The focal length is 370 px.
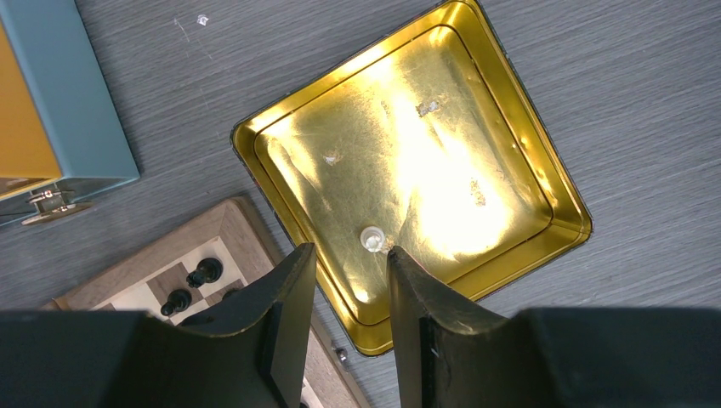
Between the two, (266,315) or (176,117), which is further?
(176,117)

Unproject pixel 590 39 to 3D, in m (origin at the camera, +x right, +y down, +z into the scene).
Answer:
(0.171, -0.123, 0.265)

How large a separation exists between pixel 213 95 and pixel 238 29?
0.051 metres

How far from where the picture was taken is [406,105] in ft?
0.877

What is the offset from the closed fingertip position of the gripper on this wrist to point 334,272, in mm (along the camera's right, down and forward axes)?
(-13, 30, 129)

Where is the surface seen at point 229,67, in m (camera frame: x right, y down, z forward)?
(-0.093, -0.103, 0.268)

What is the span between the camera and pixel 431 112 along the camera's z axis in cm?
26.7

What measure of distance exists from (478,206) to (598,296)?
0.395 ft

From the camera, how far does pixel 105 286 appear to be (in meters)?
0.258

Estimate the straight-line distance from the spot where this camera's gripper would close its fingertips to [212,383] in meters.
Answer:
0.099

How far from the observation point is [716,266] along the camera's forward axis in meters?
0.279

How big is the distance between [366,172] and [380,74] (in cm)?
7.2

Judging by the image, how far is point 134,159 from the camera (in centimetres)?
27.5

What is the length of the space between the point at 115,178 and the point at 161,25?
11.7 cm

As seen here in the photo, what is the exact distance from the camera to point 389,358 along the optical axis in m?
0.288

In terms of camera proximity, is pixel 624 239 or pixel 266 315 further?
pixel 624 239

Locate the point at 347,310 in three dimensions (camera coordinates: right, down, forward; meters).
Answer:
(-0.006, 0.076, 0.275)

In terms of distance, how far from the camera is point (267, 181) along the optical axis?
0.254 meters

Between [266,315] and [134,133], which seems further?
[134,133]

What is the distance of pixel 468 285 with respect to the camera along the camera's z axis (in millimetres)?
265

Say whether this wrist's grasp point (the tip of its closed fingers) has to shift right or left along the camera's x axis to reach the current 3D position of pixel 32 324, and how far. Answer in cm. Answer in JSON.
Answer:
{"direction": "left", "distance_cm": 2.6}

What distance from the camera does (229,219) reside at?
255mm

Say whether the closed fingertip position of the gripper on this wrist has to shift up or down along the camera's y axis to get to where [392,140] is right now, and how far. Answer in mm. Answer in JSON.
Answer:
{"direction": "up", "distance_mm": 68}

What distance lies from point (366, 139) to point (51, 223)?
0.250 metres

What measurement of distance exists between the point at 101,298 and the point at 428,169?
9.95 inches
